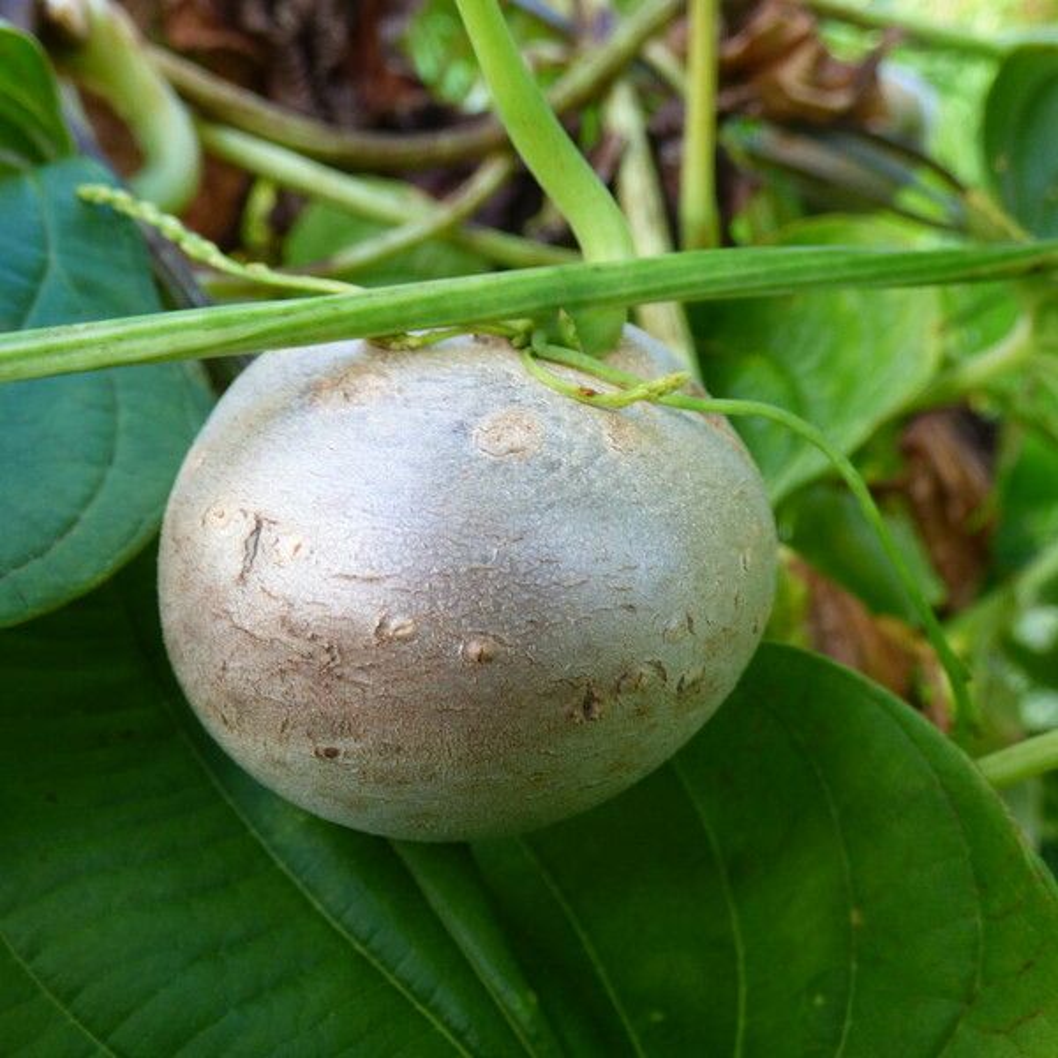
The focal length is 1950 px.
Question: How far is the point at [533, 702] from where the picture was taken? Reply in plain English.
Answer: I'd estimate 8.3 in.

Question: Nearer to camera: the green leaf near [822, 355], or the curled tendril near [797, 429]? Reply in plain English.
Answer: The curled tendril is closer to the camera.

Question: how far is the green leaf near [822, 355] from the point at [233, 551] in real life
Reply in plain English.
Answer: Estimated: 6.4 in.

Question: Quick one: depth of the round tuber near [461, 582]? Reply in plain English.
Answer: Its depth is about 8.2 in.

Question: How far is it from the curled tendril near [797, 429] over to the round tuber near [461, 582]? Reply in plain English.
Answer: Roughly 1.9 in.

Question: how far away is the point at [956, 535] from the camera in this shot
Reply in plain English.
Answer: The camera is 17.7 in from the point at [956, 535].

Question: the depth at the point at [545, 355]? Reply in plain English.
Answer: Looks like 8.9 in.

